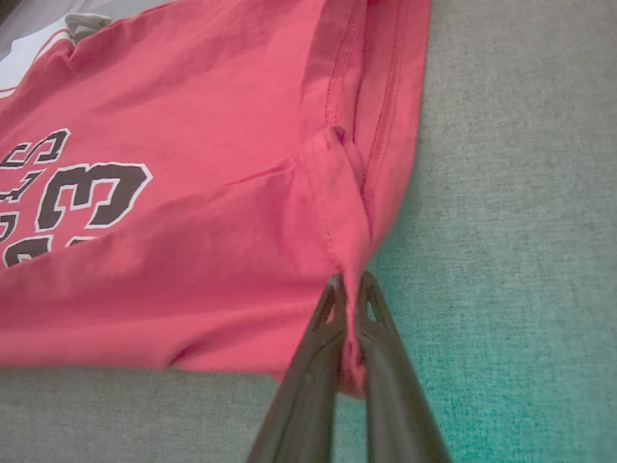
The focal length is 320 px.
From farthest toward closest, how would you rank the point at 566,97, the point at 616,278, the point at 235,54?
the point at 235,54
the point at 566,97
the point at 616,278

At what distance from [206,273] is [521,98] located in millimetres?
149

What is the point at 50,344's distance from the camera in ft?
0.50

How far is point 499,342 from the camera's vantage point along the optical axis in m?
0.10

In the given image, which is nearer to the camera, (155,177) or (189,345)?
(189,345)

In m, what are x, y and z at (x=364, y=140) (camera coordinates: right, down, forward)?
(0.024, -0.039, 0.138)

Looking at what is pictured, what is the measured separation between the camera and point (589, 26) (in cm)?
13.1

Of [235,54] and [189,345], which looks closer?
[189,345]

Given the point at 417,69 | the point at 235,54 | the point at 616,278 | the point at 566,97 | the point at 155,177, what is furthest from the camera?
the point at 235,54

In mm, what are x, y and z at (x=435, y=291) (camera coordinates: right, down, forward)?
(47, 22, 111)

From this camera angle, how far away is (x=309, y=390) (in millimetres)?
64

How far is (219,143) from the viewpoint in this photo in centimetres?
17.2

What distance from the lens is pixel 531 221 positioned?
0.11 metres

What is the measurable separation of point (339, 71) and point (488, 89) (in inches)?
2.64

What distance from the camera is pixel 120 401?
14.5 centimetres

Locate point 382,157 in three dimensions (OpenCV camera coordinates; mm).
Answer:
(31, -31, 130)

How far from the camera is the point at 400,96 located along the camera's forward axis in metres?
0.14

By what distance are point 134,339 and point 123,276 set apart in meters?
0.03

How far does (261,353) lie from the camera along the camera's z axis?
117 mm

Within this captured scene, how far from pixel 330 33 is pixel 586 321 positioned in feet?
0.53

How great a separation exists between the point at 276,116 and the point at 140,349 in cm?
12.2

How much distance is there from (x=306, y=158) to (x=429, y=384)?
0.10 metres
